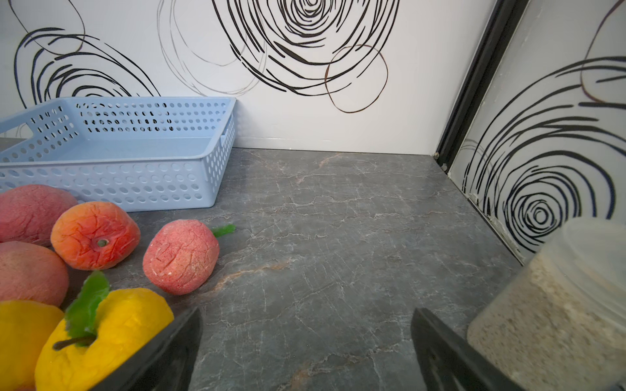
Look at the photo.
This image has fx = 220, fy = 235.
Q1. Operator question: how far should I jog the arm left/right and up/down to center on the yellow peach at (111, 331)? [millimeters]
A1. Left 126 mm, then down 49 mm.

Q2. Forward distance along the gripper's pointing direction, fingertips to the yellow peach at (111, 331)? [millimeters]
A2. About 25 mm.

